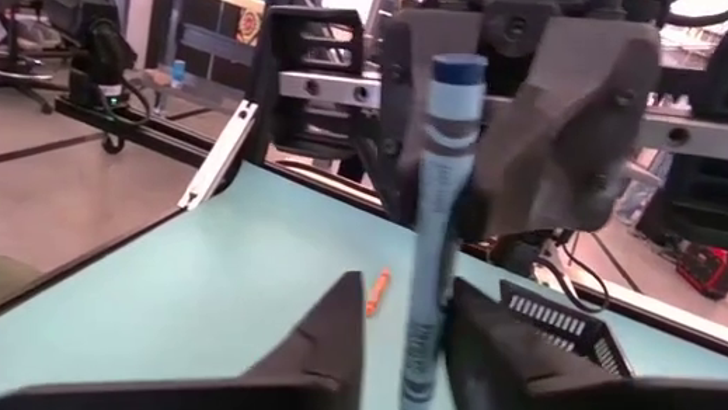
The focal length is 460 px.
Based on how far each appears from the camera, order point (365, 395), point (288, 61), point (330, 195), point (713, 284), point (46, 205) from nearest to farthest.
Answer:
1. point (288, 61)
2. point (365, 395)
3. point (330, 195)
4. point (46, 205)
5. point (713, 284)

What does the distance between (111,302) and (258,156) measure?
0.967 ft

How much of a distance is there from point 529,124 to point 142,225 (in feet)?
1.323

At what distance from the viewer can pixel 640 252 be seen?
3.935 metres

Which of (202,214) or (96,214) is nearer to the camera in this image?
(202,214)

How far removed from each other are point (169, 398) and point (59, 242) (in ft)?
6.259

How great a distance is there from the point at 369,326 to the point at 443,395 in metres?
0.086

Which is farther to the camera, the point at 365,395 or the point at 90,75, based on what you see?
the point at 90,75

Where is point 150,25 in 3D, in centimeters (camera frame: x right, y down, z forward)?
(-142.2, -119.2, 304.1)

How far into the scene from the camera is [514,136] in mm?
111

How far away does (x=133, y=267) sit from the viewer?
365 mm

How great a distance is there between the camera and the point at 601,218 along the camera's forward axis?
14.1cm

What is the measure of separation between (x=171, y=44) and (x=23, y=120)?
92.7 centimetres

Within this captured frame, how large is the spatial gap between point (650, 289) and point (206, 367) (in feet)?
11.805

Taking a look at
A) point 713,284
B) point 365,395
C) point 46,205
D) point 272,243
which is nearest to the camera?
point 365,395

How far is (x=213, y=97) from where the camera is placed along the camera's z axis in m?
2.838

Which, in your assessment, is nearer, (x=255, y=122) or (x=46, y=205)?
(x=255, y=122)

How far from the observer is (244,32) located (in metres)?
2.758

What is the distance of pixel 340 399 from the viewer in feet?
0.223

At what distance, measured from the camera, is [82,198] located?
1.914m

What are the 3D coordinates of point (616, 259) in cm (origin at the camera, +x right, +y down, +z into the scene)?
(199.4, 42.7, 354.8)

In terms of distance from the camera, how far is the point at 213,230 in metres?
0.455

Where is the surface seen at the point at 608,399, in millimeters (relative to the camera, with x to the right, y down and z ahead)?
(24, 19, 43)
